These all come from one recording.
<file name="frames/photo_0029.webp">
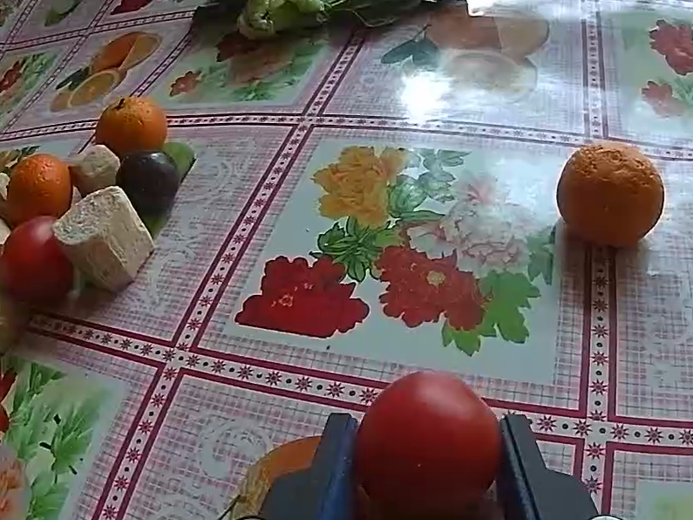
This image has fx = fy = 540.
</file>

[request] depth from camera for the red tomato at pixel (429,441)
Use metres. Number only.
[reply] 0.103
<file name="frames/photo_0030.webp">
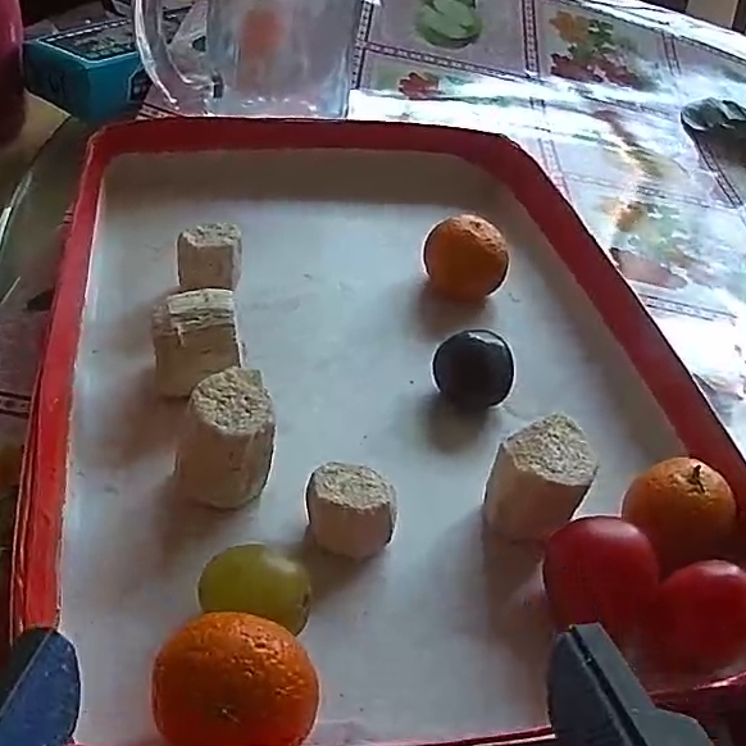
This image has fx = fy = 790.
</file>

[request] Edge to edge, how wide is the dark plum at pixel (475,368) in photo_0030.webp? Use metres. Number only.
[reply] 0.028
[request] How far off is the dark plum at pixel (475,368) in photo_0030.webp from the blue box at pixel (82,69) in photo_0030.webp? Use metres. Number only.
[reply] 0.297
